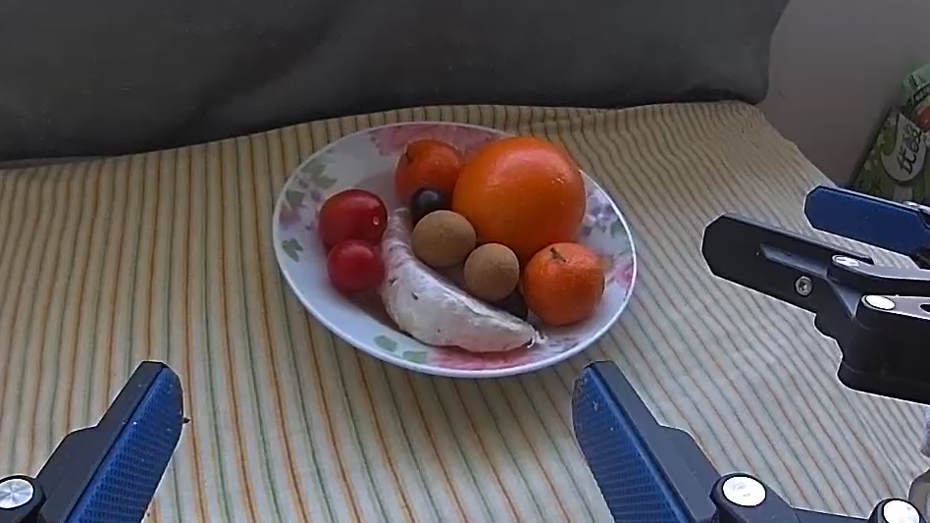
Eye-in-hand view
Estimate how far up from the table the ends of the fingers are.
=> ~4.2 in
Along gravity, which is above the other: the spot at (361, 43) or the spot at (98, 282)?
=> the spot at (361, 43)
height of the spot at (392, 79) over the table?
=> ~1.4 in
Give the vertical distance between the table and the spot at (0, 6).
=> ~4.6 in
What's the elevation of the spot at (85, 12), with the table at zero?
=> ~4.1 in
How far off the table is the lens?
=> ~8.5 in
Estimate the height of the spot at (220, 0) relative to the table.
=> ~4.0 in
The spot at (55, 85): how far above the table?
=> ~2.4 in
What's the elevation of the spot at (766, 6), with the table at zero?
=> ~4.0 in
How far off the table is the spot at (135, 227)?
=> ~0.0 in
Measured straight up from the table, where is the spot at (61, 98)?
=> ~2.0 in
